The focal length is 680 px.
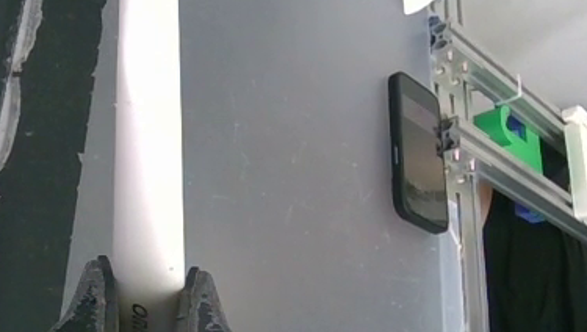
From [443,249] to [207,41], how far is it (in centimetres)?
31.7

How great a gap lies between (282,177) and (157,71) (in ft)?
1.32

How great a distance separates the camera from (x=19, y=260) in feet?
1.12

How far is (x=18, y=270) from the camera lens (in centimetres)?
33.9

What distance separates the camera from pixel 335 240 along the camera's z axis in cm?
55.3

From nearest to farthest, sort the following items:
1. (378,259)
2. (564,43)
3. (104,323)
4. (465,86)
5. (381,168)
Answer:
(104,323), (378,259), (381,168), (465,86), (564,43)

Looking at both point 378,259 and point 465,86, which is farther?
point 465,86

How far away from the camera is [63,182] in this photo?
14.78 inches

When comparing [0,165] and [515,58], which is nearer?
[0,165]

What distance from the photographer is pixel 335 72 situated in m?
0.62

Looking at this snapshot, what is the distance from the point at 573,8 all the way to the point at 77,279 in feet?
4.27

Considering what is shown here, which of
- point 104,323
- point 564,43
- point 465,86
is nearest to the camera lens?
point 104,323

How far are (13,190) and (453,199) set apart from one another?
46.7 centimetres

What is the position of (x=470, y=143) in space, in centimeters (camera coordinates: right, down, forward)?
(17.6, -2.2, 72.5)

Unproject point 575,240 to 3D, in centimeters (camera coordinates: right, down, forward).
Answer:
(36.9, 10.1, 95.7)

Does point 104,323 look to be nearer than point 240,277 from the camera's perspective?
Yes

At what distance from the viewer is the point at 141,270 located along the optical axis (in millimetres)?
119

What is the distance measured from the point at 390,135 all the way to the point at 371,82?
0.05m

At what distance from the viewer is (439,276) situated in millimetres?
653

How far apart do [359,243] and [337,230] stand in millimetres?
30

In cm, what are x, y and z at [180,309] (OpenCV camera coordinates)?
(-2.0, 2.5, 11.5)

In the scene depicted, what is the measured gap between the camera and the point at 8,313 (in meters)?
0.33

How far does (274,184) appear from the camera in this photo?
1.687 ft
